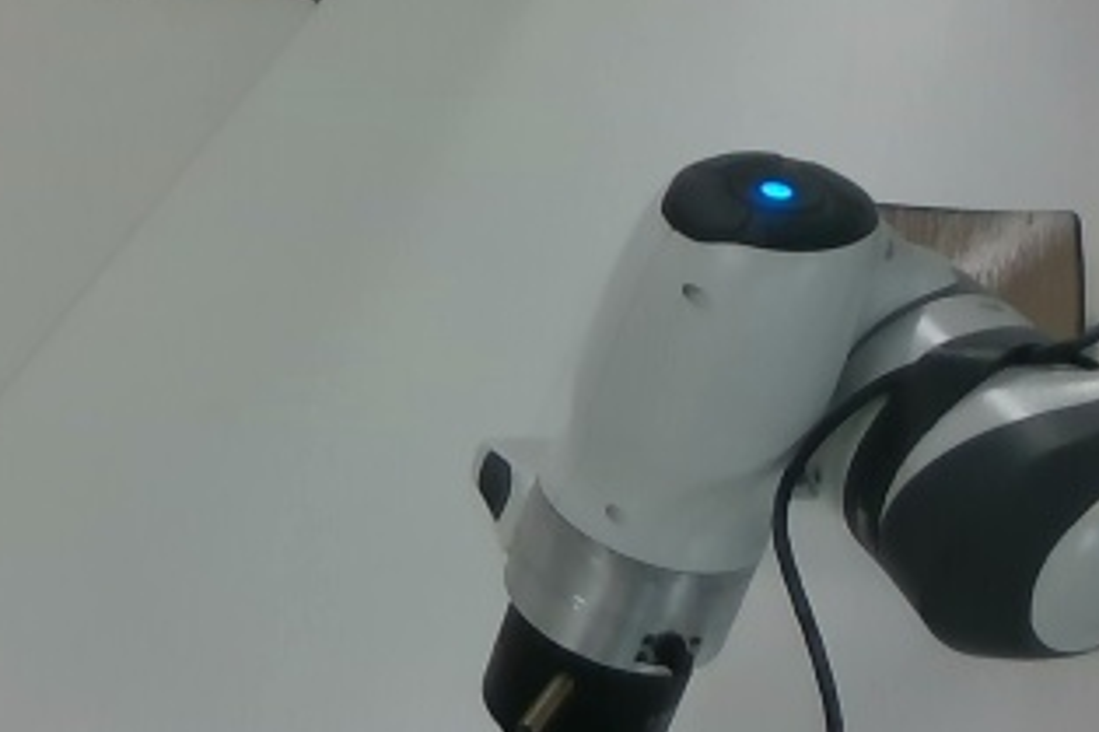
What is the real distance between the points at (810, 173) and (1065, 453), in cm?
12.7
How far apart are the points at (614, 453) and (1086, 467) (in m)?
0.15
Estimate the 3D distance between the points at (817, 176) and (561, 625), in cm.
18.1
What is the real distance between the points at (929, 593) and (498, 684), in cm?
17.0
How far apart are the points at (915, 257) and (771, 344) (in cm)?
8.1
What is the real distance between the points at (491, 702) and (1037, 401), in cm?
23.1
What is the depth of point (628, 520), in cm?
74.2
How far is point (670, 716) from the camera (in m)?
0.81
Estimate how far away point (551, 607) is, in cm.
77.1
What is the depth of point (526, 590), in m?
0.78
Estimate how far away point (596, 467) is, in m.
0.75
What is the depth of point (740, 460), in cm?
72.1
